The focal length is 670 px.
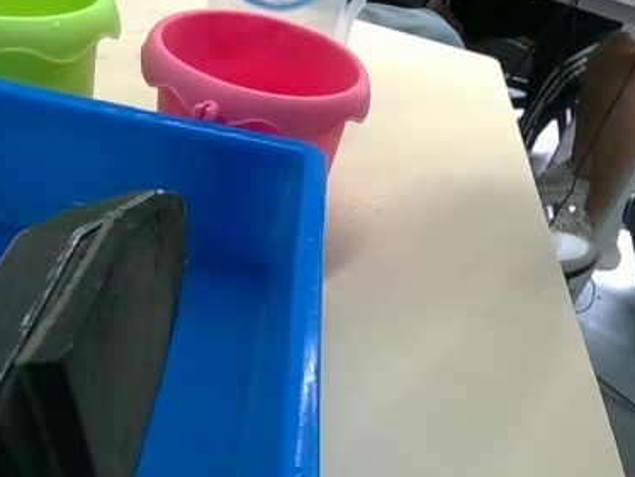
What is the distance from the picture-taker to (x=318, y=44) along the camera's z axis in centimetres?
37.5

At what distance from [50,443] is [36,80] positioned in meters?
0.296

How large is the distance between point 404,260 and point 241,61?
146mm

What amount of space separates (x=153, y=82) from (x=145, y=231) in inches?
9.43

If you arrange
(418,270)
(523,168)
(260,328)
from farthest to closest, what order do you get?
1. (523,168)
2. (418,270)
3. (260,328)

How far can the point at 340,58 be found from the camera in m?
0.367

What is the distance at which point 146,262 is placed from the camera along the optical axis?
0.082 meters

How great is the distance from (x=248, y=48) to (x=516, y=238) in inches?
8.13

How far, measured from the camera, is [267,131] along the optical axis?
0.313 meters

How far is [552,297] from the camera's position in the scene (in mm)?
387

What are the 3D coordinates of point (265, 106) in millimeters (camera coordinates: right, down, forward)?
(-23, -59, 300)

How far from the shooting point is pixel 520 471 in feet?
0.913

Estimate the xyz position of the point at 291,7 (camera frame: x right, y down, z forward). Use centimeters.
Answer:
(-1.6, -13.9, 40.5)

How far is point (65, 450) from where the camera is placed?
64 mm

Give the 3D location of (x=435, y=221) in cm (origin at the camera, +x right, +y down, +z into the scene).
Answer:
(7.5, -1.1, 42.3)

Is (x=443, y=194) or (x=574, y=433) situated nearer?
(x=574, y=433)

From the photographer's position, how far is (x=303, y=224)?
25.9 cm

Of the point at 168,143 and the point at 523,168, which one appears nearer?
the point at 168,143

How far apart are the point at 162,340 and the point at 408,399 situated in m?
0.224

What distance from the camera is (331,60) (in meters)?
0.372

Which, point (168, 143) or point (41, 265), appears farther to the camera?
point (168, 143)

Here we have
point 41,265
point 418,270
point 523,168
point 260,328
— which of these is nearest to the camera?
point 41,265

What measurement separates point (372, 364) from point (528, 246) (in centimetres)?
17.0
